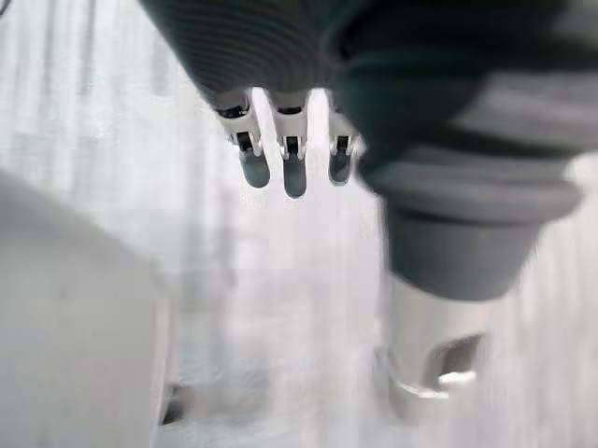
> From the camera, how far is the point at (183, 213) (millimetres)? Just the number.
514
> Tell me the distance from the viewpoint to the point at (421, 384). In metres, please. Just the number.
0.159
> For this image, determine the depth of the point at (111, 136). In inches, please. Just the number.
19.1
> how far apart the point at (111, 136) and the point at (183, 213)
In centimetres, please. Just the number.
17.2
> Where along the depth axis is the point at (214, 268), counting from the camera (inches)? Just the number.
20.5
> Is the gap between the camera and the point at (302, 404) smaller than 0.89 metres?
Yes
